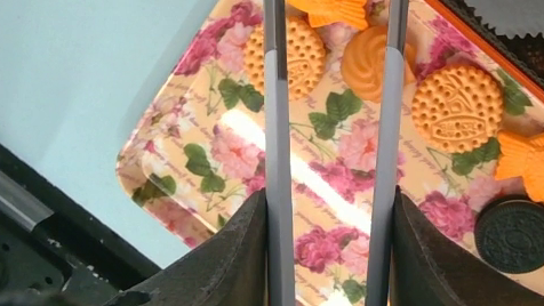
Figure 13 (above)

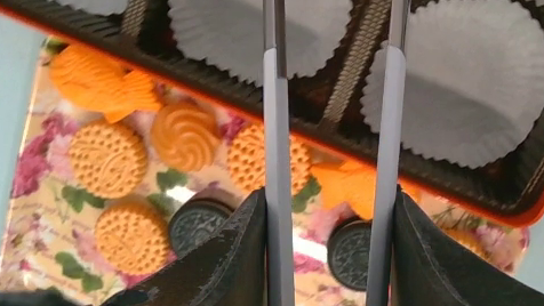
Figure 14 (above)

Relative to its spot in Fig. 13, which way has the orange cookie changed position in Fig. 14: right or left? Left.
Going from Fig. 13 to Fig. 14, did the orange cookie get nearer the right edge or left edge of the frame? Left edge.
